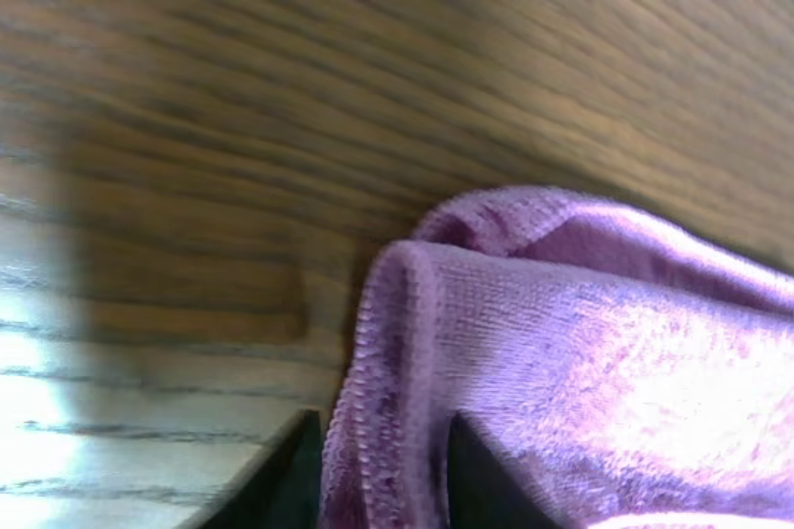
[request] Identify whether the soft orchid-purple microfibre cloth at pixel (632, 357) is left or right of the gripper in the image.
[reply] I'm going with right.
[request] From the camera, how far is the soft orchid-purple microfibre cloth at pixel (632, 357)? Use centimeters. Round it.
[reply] Its depth is about 14cm.
